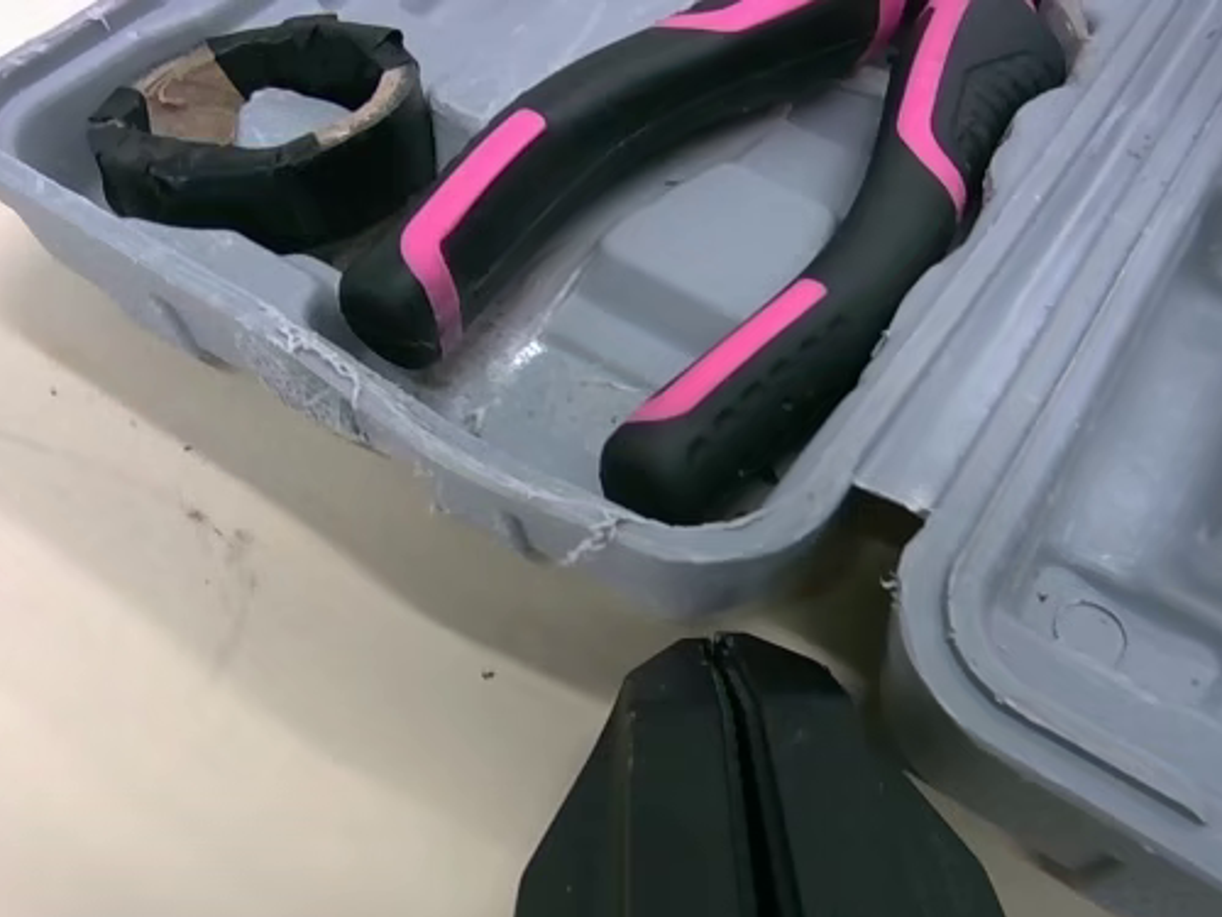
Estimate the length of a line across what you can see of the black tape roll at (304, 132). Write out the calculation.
True size: about 4.1 cm
Edges: (104, 182), (427, 102)
Apparent size = sqrt((427 - 104)^2 + (182 - 102)^2) = 333 px
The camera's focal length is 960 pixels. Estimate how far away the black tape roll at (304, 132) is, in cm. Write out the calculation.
Distance = focal length * true size / apparent size = 960 * 4.1 / 333 = 11.8 cm
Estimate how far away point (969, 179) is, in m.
0.122
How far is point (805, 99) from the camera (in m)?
0.146
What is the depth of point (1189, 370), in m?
0.110
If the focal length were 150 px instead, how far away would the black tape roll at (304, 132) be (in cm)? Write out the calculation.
Distance = focal length * true size / apparent size = 150 * 4.1 / 333 = 1.8 cm
